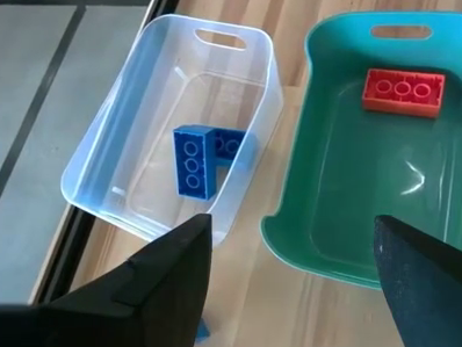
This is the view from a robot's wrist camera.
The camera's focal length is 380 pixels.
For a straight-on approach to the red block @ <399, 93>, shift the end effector 0.104 m right and 0.006 m up.
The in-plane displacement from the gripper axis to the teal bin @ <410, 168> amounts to 0.112 m right and 0.053 m down.
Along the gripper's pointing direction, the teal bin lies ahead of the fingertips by 0.202 m.
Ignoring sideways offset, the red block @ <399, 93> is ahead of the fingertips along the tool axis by 0.225 m.
